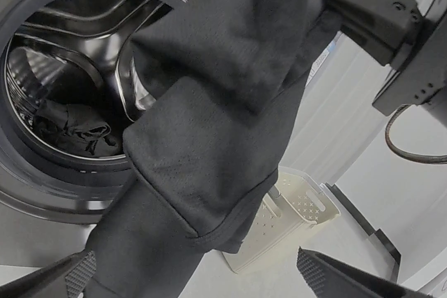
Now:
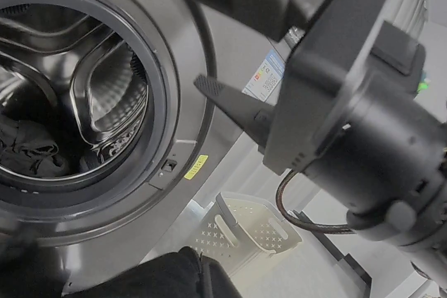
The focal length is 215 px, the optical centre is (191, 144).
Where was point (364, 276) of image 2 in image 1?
[394, 252]
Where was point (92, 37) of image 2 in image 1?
[134, 18]
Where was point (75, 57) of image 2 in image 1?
[118, 39]
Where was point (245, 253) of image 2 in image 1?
[287, 224]
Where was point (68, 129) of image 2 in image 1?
[113, 110]
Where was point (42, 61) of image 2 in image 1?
[83, 45]
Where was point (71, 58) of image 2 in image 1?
[114, 39]
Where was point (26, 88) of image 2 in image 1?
[69, 72]
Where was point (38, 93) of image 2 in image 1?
[82, 76]
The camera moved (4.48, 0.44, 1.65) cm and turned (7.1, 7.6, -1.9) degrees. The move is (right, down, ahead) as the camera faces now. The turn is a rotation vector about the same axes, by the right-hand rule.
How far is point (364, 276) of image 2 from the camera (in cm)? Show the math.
In image 1: (394, 252)
Lens distortion: too large to triangulate
Depth by eye ≈ 168.5 cm
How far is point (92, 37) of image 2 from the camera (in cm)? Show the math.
In image 1: (134, 18)
Lens distortion: too large to triangulate
Depth by eye ≈ 43.1 cm
